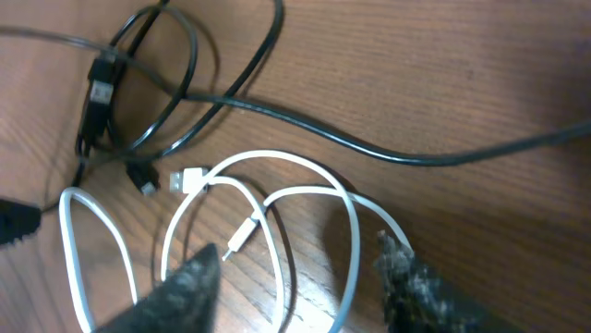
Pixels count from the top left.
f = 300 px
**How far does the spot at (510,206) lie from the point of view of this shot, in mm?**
Approx. 110 millimetres.

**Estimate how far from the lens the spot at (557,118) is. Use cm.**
Approx. 11.1 centimetres.

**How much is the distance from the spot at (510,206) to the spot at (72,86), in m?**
Approx. 0.332 metres.

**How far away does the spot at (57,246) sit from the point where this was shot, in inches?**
Approx. 8.5 inches.

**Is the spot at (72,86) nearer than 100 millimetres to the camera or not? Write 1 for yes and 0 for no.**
0

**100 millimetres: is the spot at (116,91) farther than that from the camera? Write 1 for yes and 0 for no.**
1

